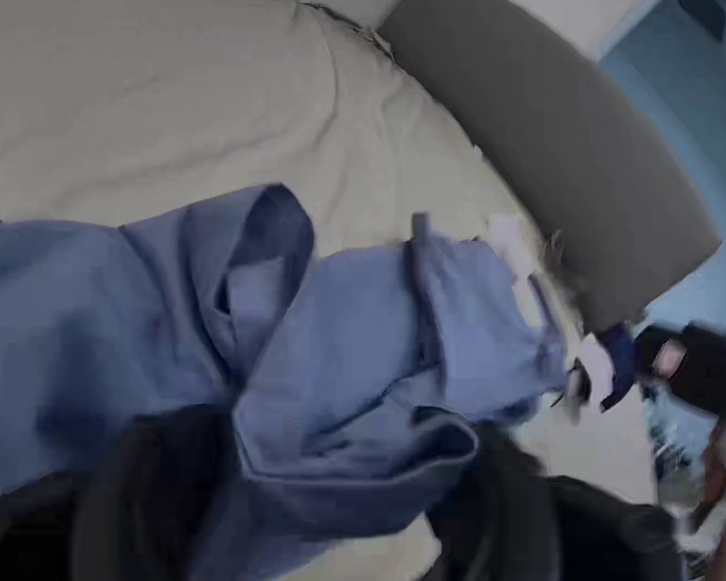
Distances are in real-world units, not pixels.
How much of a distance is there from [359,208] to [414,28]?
1.268 meters

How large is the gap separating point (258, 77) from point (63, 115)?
229 millimetres

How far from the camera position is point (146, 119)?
6.36 inches

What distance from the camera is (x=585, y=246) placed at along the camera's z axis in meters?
0.716

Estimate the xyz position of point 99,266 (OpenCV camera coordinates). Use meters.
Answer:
(-0.115, -0.009, 0.104)

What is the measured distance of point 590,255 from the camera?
706 millimetres

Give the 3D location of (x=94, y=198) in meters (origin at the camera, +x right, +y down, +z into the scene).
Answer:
(-0.139, -0.048, 0.117)

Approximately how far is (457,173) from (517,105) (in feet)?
1.663

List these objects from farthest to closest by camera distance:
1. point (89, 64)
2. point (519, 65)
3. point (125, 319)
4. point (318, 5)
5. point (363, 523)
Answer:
point (318, 5) > point (519, 65) > point (89, 64) > point (125, 319) > point (363, 523)

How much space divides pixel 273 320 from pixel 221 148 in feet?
0.491

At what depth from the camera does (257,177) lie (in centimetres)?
20.6

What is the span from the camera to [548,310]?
0.561m

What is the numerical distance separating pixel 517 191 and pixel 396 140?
58.4cm

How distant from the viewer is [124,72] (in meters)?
0.164

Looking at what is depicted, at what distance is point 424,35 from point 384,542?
1.449 meters

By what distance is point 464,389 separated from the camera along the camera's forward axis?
191mm

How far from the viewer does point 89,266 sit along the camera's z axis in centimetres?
9.9

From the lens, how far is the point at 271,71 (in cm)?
31.3

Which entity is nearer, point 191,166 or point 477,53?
point 191,166

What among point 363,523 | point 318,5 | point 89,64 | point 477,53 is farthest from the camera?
point 318,5

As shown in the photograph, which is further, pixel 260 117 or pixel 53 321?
pixel 260 117

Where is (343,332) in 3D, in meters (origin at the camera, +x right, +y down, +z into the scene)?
(-0.010, 0.021, 0.159)
